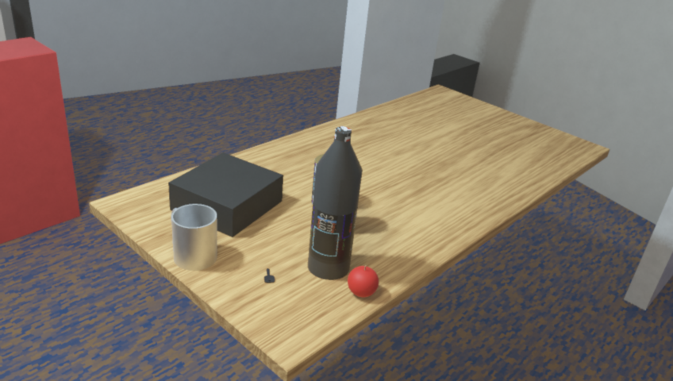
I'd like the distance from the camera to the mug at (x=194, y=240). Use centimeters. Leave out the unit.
115.1
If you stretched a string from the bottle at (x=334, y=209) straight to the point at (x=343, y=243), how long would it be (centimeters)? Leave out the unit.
8.4
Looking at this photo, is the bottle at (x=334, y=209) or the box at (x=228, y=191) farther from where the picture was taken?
box
